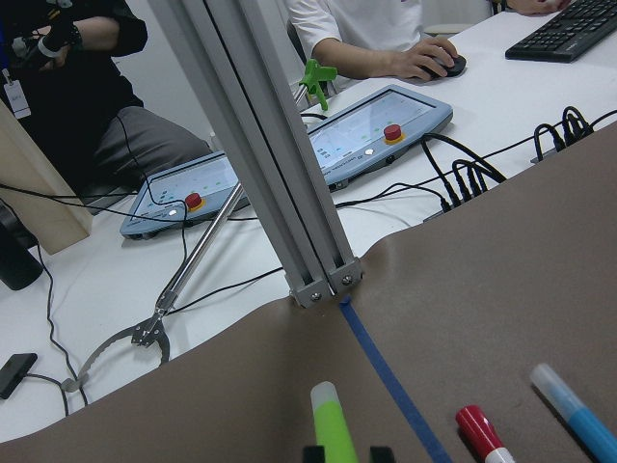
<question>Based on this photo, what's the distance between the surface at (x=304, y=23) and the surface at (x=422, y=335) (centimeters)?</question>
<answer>Around 117.5cm</answer>
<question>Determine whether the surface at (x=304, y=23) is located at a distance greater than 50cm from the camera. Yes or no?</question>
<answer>Yes</answer>
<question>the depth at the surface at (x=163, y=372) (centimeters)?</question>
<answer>Around 41.5cm</answer>
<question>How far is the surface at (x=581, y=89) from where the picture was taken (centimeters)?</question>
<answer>Around 74.1cm</answer>
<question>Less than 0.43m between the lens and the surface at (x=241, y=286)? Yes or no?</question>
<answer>No</answer>
